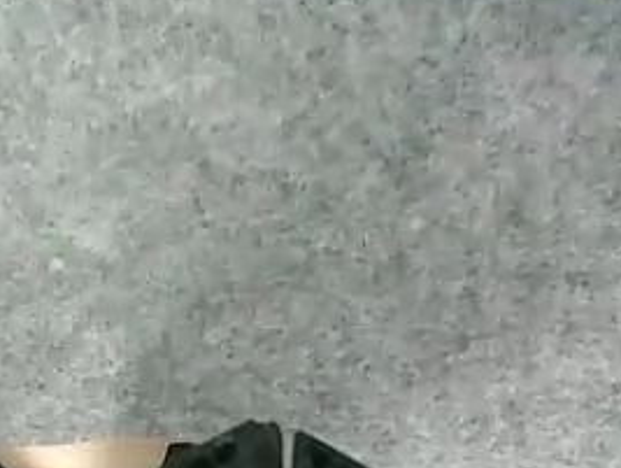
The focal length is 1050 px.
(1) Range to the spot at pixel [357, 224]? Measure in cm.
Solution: It's 19.7 cm away.
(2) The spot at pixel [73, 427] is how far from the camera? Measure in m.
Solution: Roughly 0.226 m.
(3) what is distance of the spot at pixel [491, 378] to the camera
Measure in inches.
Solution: I'd say 8.3 in.
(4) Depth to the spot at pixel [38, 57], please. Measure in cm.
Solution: It's 18.9 cm away.
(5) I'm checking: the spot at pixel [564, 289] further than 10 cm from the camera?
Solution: yes
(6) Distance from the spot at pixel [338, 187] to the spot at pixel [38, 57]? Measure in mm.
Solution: 58 mm or so.
